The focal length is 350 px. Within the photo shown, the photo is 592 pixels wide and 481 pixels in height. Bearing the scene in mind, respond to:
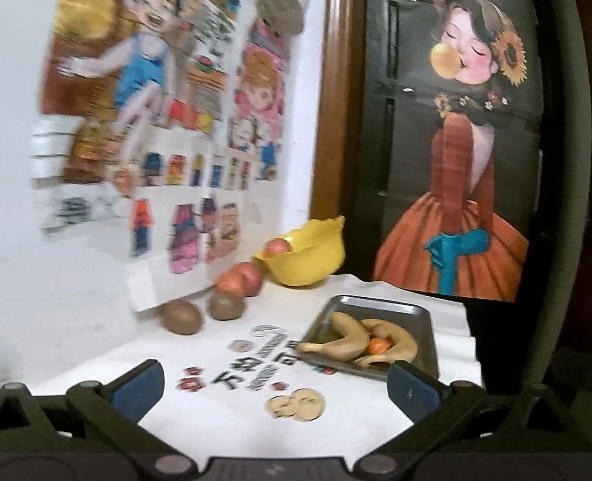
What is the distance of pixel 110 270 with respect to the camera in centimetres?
40.3

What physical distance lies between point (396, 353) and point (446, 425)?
0.42m

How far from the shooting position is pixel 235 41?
1.907ft

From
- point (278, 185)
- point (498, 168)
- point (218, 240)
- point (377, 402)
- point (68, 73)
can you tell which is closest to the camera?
point (68, 73)

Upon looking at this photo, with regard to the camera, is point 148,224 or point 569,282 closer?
point 148,224

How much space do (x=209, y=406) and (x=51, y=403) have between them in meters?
0.29

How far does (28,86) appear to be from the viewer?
0.24m

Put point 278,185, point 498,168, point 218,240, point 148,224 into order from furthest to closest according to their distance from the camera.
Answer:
point 498,168, point 278,185, point 218,240, point 148,224

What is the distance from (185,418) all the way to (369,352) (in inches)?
10.89

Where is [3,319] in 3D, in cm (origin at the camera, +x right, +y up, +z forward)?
(-29.5, -7.1, 25.3)

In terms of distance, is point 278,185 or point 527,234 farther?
point 527,234

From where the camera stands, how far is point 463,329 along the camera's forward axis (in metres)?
0.64

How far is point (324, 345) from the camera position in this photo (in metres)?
0.46

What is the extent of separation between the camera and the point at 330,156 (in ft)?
3.00

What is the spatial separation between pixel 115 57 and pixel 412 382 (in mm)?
440

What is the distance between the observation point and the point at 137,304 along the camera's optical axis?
44.1cm

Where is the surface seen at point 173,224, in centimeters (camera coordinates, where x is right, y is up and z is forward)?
(-18.7, 2.8, 51.4)

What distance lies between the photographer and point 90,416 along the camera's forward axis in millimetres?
67

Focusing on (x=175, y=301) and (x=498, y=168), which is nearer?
(x=175, y=301)

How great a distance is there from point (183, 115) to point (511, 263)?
3.901 ft

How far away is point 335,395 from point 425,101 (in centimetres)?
102.0

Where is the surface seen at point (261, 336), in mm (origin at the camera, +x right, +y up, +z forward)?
(-54, -149, 526)

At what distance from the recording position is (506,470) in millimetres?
45
